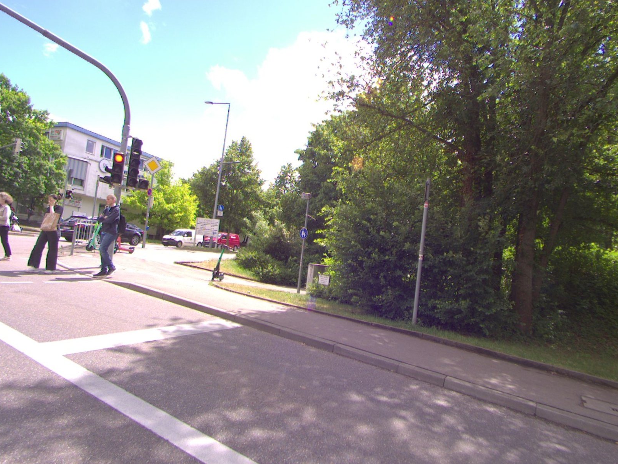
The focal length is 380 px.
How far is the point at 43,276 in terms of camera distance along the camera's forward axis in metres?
8.62

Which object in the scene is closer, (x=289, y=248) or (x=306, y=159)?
(x=289, y=248)

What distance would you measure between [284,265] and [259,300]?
515 inches

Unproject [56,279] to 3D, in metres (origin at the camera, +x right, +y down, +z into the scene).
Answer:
(-5.50, 1.00, 8.46)

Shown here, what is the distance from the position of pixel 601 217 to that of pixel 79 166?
44.7 metres

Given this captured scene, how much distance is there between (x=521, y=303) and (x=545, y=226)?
2.95 metres

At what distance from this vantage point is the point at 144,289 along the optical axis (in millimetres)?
8103

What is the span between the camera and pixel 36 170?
3232 centimetres

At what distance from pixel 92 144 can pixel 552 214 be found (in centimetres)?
4631

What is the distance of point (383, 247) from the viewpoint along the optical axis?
30.3 ft

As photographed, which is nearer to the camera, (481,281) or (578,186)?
(481,281)

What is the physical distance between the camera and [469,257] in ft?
27.8

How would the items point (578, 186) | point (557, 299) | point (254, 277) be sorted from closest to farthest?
point (578, 186)
point (557, 299)
point (254, 277)

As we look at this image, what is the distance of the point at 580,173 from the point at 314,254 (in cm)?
1695

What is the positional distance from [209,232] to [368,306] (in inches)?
747

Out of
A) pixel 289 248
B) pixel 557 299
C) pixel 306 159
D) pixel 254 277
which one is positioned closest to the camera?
pixel 557 299

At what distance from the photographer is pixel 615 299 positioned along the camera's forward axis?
1015cm

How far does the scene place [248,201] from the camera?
2930cm

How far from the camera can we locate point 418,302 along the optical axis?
24.5 feet

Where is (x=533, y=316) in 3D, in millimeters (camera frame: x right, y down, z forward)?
(4817, 1742, 7990)

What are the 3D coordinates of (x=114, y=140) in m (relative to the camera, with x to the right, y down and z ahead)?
(-22.33, -10.03, 44.78)

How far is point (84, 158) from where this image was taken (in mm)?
41706

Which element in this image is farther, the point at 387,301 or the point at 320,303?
the point at 320,303
